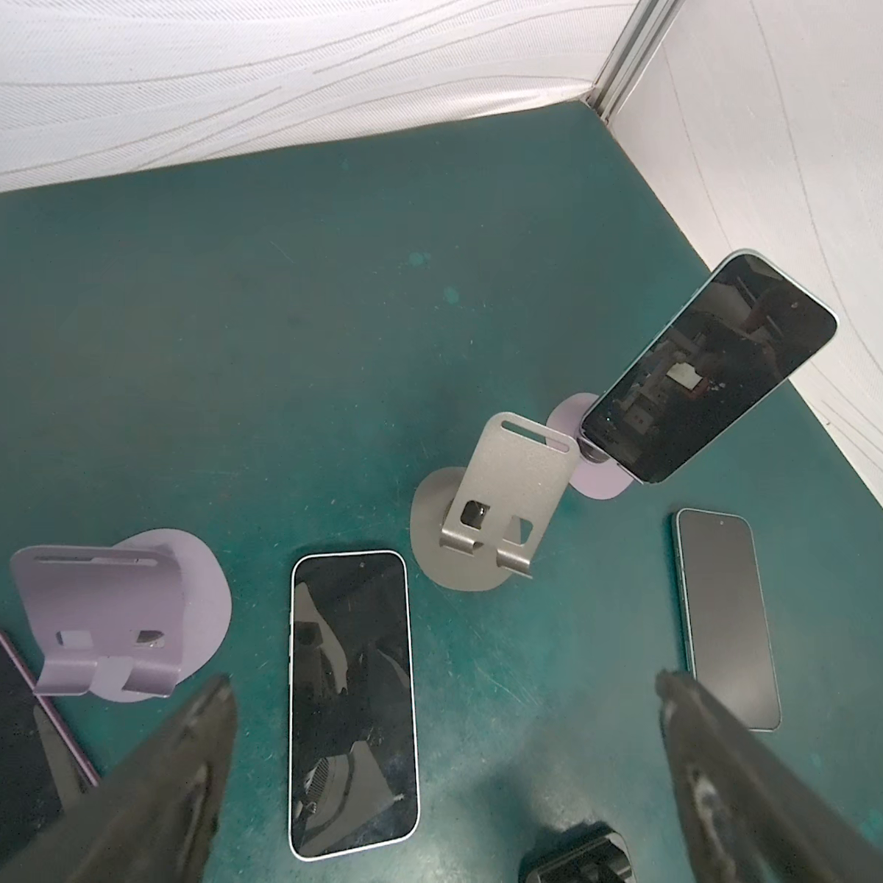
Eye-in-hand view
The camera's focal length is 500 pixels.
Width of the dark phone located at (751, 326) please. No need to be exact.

3 in

